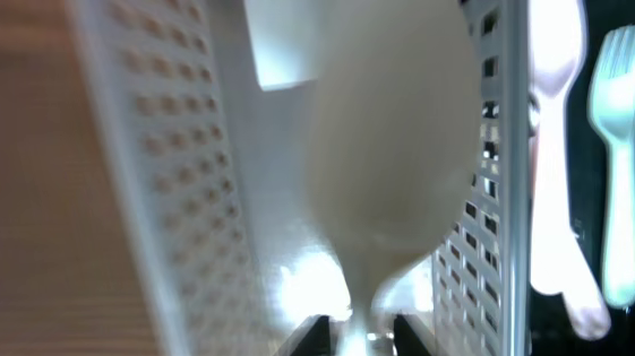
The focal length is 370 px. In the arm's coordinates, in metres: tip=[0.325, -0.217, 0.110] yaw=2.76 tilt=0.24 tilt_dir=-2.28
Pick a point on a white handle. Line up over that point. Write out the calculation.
White handle: at (621, 236)
Going straight down, the gripper lands at: (339, 217)
Error right in the image ≈ 0.160 m
Error up in the image ≈ -0.010 m
Image right, in the arm's axes = (cos(yaw), sin(yaw)) = (cos(2.76), sin(2.76)) = (-0.928, 0.372)
Image up, in the arm's axes = (-sin(yaw), cos(yaw)) = (-0.372, -0.928)
Move = error right × image right + error up × image up = 0.160 × (-0.928, 0.372) + (-0.010) × (-0.372, -0.928) = (-0.145, 0.069) m
Target = tip + move = (0.325, -0.217) + (-0.145, 0.069) = (0.180, -0.148) m
Distance to move = √((-0.145)² + 0.069²) = 0.161 m
Lined up already (within 0.02 m)? 0.161 ≥ 0.02, so no
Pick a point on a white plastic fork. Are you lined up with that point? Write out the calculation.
White plastic fork: at (617, 83)
Going straight down, the gripper lands at: (339, 217)
Error right in the image ≈ 0.142 m
Error up in the image ≈ 0.073 m
Image right, in the arm's axes = (cos(yaw), sin(yaw)) = (cos(2.76), sin(2.76)) = (-0.928, 0.372)
Image up, in the arm's axes = (-sin(yaw), cos(yaw)) = (-0.372, -0.928)
Move = error right × image right + error up × image up = 0.142 × (-0.928, 0.372) + 0.073 × (-0.372, -0.928) = (-0.159, -0.015) m
Target = tip + move = (0.325, -0.217) + (-0.159, -0.015) = (0.166, -0.232) m
Distance to move = √((-0.159)² + (-0.015)²) = 0.160 m
Lined up (within 0.02 m)? 0.160 ≥ 0.02, so no
